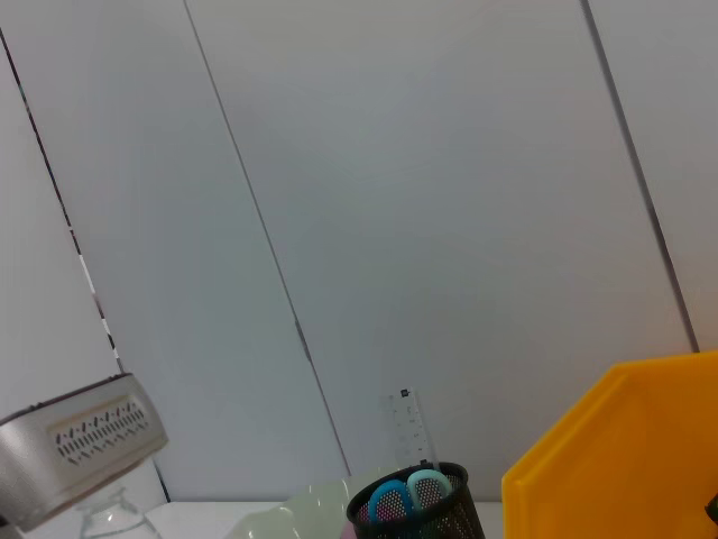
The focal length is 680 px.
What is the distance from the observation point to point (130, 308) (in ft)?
3.171

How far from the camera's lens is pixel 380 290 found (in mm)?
661

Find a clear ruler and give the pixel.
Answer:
[406,429]

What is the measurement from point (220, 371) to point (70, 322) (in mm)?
273

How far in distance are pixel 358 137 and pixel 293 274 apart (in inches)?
7.08

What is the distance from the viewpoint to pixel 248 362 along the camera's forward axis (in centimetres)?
82.8

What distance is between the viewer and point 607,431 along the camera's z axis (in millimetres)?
447

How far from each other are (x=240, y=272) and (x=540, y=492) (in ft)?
1.634

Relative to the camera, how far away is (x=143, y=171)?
0.862 metres

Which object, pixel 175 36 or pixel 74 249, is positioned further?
pixel 74 249

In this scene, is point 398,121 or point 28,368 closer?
point 398,121

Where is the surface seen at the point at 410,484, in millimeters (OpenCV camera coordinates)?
(26, 130, 414)

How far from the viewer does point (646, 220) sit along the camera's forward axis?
49.0 cm

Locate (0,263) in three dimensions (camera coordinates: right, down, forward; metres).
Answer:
(-0.499, -0.011, 0.936)

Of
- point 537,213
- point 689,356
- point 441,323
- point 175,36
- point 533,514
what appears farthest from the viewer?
point 175,36

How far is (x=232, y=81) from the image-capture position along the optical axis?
718mm

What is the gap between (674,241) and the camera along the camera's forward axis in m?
0.482

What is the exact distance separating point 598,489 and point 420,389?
10.21 inches
